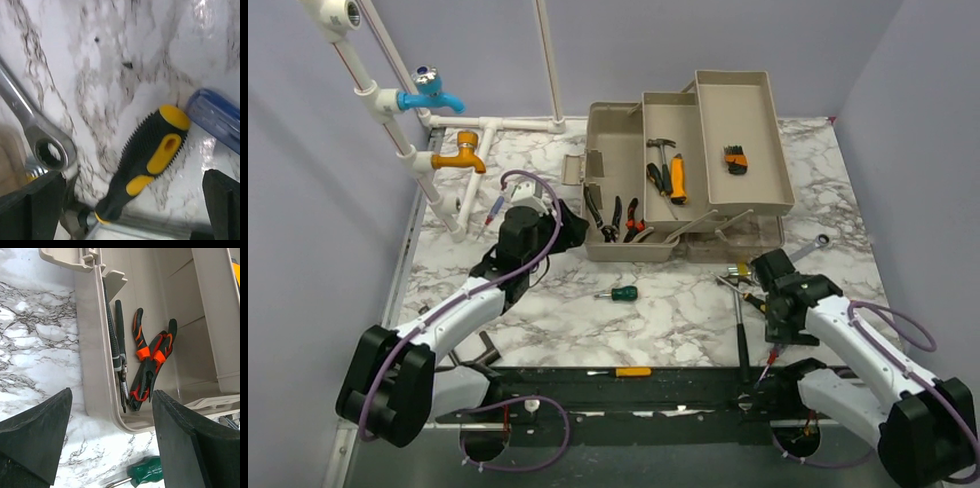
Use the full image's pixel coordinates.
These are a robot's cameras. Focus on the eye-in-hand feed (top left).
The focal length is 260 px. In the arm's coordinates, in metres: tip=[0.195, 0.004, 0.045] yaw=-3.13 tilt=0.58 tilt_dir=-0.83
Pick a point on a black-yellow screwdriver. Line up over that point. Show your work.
Black-yellow screwdriver: pixel (146, 158)
Where the gripper would land: (139, 171)
Gap right in the image ≈ 0.005 m
Gap up in the image ≈ 0.010 m
Image right, in the arm's axes = (cos(yaw), sin(yaw)) = (cos(-3.13), sin(-3.13)) = (-1.000, -0.012)
Image up, in the arm's axes = (-sin(yaw), cos(yaw)) = (0.012, -1.000)
Move = gap right × image right + gap up × image up = 0.005 × (-1.000, -0.012) + 0.010 × (0.012, -1.000) = (-0.005, -0.010) m
Target = tip + move = (0.195, 0.004) + (-0.005, -0.010) = (0.190, -0.006) m
Distance to move = √((-0.005)² + (-0.010)²) = 0.011 m
Lined up before moving (within 0.02 m)? 0.011 < 0.02, so yes
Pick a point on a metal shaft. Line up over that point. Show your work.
Metal shaft: pixel (149, 228)
Where the gripper would land: (139, 171)
Gap right in the image ≈ -0.001 m
Gap up in the image ≈ -0.063 m
Image right, in the arm's axes = (cos(yaw), sin(yaw)) = (cos(-3.13), sin(-3.13)) = (-1.000, -0.012)
Image up, in the arm's axes = (-sin(yaw), cos(yaw)) = (0.012, -1.000)
Move = gap right × image right + gap up × image up = -0.001 × (-1.000, -0.012) + (-0.063) × (0.012, -1.000) = (0.000, 0.063) m
Target = tip + move = (0.195, 0.004) + (0.000, 0.063) = (0.195, 0.067) m
Distance to move = √(0.000² + 0.063²) = 0.063 m
Lined up before moving (within 0.02 m)? 0.063 ≥ 0.02, so no
